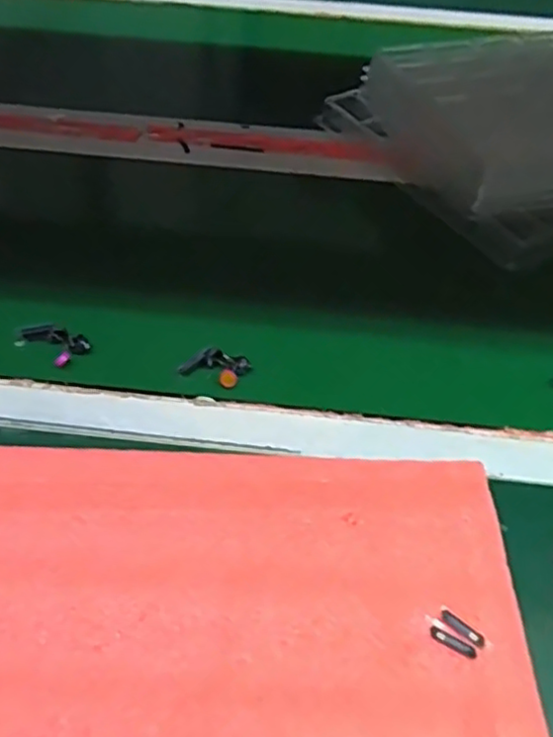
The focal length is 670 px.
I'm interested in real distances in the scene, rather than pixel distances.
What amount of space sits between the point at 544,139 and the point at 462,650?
1.467ft

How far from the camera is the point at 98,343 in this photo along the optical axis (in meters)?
0.524

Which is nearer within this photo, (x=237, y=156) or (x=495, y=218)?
(x=495, y=218)

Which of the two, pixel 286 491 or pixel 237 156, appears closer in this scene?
pixel 286 491

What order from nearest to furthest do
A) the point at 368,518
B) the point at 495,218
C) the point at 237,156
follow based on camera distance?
the point at 368,518
the point at 495,218
the point at 237,156

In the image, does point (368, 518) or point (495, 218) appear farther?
point (495, 218)

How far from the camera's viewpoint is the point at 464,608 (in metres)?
0.402

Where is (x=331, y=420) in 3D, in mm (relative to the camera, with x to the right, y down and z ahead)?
(39, 38, 493)

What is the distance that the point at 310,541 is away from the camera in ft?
1.382

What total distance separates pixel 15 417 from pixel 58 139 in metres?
0.405

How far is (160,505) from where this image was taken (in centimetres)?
43.3

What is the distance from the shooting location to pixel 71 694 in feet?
1.155

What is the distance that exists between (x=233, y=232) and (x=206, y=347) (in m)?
1.594

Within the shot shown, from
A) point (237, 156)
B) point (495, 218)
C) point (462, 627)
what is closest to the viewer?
point (462, 627)

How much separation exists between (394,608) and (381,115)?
0.534m

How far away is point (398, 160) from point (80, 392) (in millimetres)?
422

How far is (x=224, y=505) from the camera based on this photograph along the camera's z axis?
431 mm

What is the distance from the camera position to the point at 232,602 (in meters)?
0.392

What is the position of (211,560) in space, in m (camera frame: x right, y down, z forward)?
(-0.041, 0.118, 0.406)

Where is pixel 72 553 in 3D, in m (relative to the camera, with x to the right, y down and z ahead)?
(-0.129, 0.116, 0.409)

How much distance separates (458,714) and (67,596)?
228 mm

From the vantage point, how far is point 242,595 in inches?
15.58

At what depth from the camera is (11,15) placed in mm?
988
